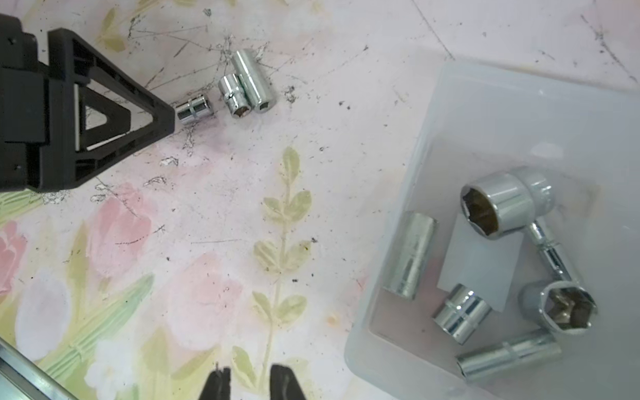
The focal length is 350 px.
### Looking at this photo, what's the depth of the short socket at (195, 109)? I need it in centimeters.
That's 25.7cm.

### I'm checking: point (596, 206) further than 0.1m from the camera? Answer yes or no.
yes

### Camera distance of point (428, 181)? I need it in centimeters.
It's 24.6cm away.

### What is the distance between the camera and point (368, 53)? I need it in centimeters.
Depth: 26.7cm.

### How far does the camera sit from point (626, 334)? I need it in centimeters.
The camera is 22.5cm from point (626, 334).

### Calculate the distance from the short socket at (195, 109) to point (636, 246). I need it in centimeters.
Roughly 28.2cm.

